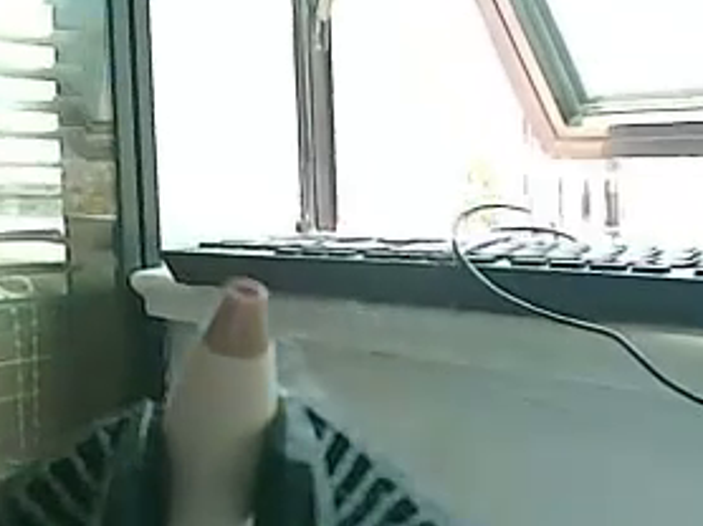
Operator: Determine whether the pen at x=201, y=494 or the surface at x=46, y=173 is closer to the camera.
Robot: the pen at x=201, y=494
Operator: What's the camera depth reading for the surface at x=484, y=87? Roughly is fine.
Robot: roughly 105 cm
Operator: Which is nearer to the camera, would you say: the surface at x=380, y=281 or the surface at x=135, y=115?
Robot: the surface at x=380, y=281
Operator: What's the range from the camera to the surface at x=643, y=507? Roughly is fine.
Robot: roughly 55 cm
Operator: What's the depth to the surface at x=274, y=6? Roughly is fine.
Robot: roughly 90 cm
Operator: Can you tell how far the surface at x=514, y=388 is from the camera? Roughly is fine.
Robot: roughly 59 cm
